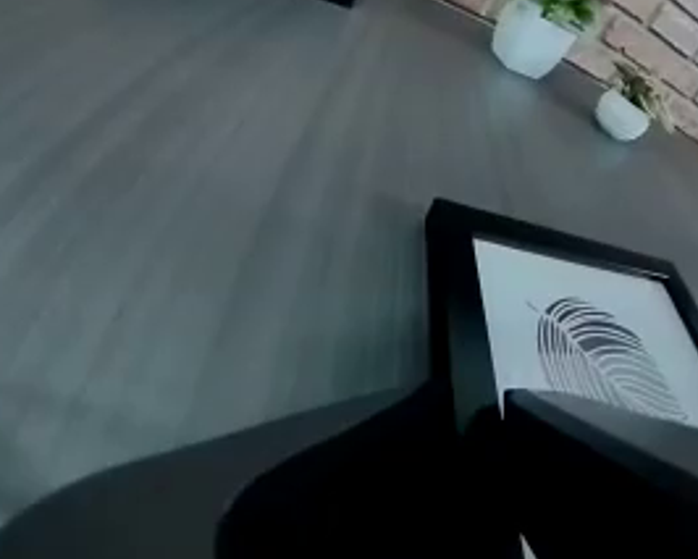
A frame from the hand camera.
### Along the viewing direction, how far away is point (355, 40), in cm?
The depth is 26.5 cm.

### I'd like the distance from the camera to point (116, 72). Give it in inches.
It's 6.4 in away.

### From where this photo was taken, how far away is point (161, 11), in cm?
The camera is 20.5 cm from point (161, 11).

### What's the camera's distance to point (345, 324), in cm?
Estimated at 12.6 cm.

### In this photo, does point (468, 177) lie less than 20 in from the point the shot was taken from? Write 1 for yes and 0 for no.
1

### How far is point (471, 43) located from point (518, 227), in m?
~0.322 m

